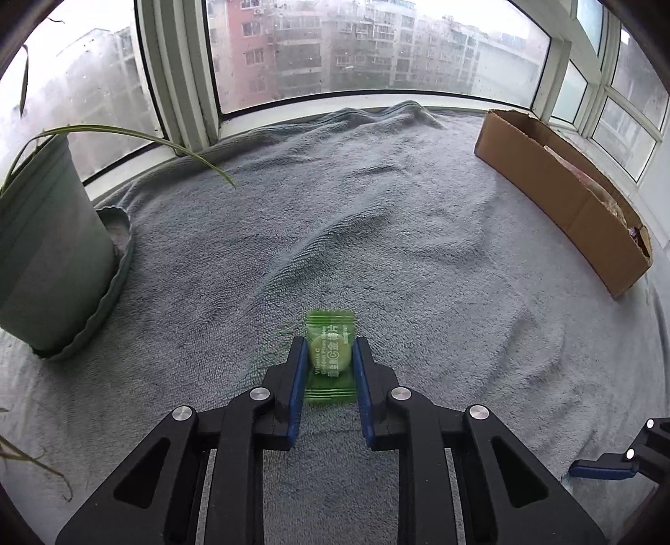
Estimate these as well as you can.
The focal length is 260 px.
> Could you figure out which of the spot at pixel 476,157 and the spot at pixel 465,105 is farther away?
the spot at pixel 465,105
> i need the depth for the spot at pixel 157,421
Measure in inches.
3.8 inches
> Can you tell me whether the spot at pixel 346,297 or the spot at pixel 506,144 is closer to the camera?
the spot at pixel 346,297
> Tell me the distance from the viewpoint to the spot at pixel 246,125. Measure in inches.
9.5 inches
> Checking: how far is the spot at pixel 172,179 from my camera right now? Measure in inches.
8.0 inches
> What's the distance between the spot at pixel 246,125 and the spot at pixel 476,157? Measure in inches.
10.6 inches
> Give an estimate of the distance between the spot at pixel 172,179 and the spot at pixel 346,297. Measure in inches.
8.0 inches
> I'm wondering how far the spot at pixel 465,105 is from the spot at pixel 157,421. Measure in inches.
22.8 inches
